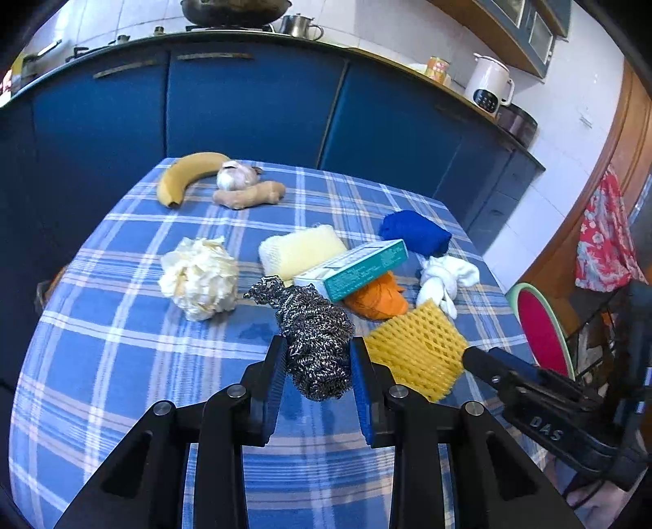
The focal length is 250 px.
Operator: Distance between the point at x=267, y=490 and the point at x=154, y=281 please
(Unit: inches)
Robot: 7.4 in
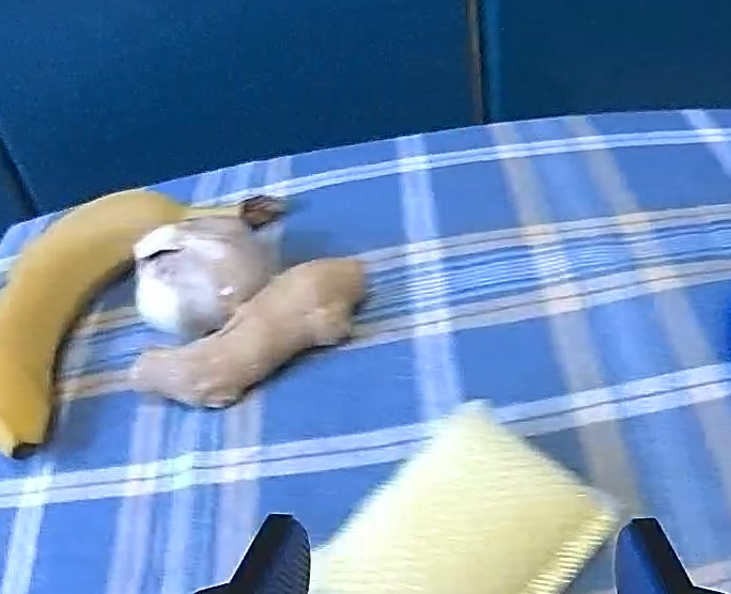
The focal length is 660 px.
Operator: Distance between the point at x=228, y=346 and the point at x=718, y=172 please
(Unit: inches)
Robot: 9.1 in
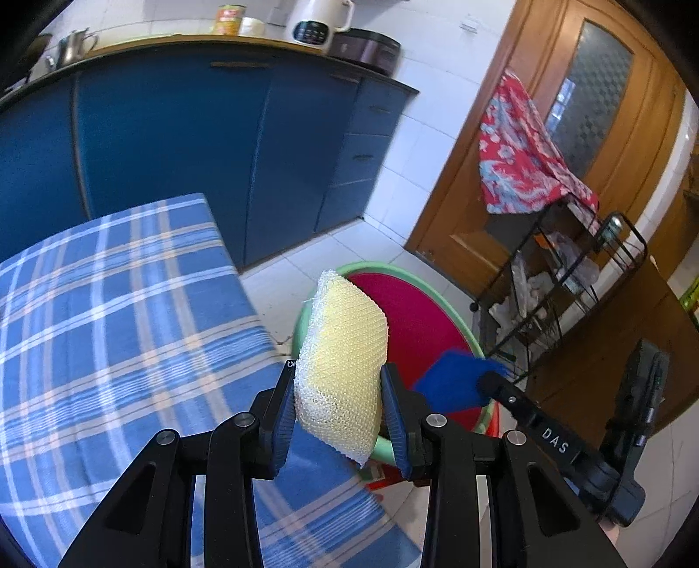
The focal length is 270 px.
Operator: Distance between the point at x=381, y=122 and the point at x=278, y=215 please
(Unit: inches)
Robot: 24.0 in
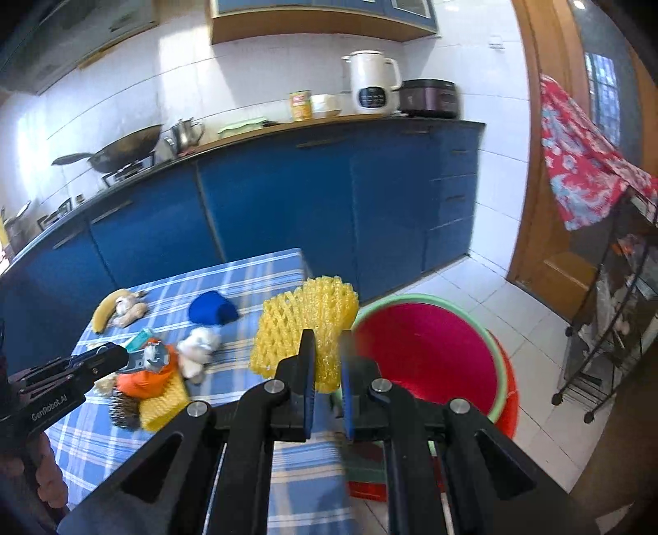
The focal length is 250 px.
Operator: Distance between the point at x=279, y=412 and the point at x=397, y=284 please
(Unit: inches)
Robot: 45.6 in
